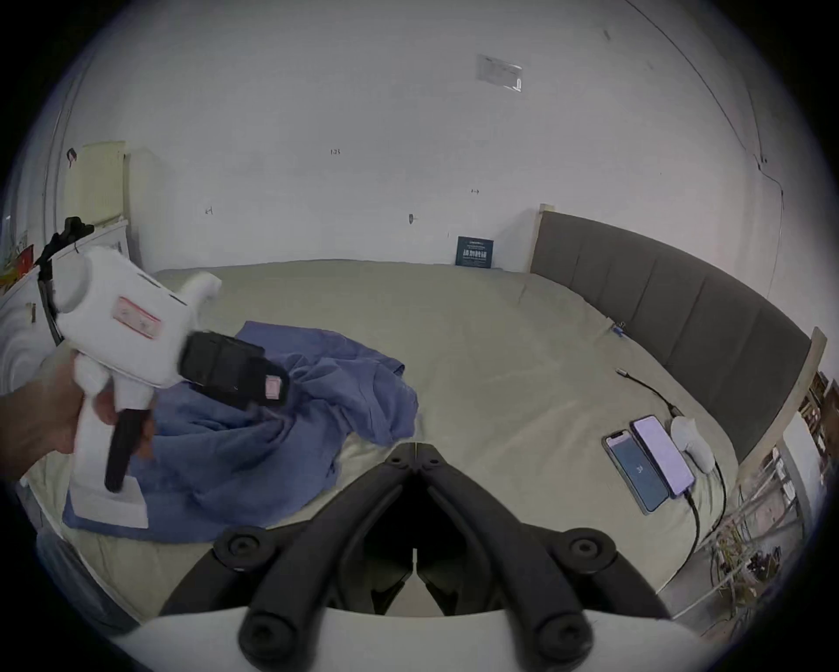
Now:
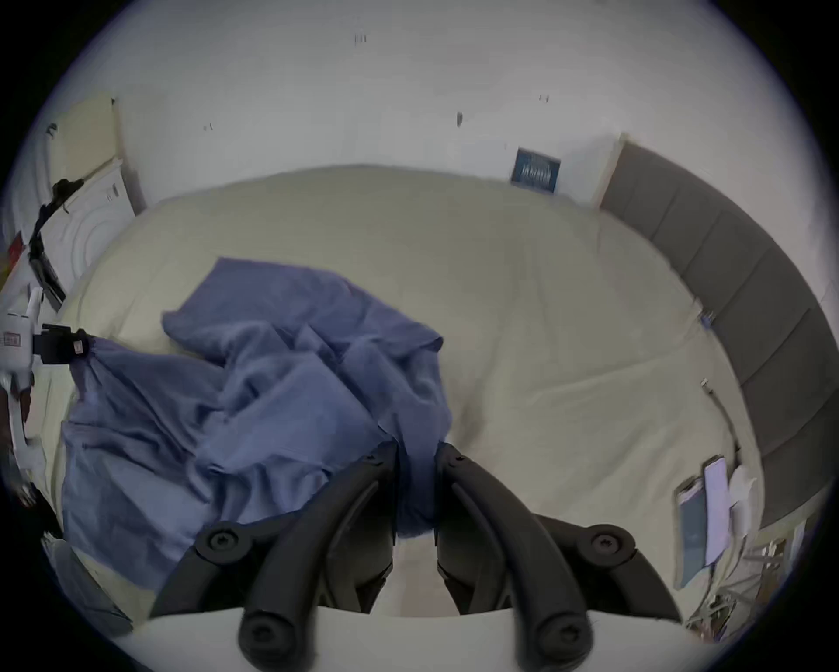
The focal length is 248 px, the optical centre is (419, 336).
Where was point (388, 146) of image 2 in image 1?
[357, 243]
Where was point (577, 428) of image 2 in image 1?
[496, 403]
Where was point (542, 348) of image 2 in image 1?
[468, 365]
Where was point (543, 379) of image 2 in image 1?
[470, 379]
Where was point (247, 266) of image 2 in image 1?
[271, 328]
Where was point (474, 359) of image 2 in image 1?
[425, 373]
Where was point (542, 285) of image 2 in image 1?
[469, 332]
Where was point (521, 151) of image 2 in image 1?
[460, 239]
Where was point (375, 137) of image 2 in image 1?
[347, 235]
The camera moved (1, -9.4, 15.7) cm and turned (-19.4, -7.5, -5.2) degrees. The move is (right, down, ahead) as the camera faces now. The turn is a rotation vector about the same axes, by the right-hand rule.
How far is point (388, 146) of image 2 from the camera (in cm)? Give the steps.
Match in image 1: (357, 243)
Lens distortion: too large to triangulate
Depth by eye ≈ 67.9 cm
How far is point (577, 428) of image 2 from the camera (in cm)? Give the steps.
Match in image 1: (496, 403)
Lens distortion: too large to triangulate
Depth by eye ≈ 19.1 cm
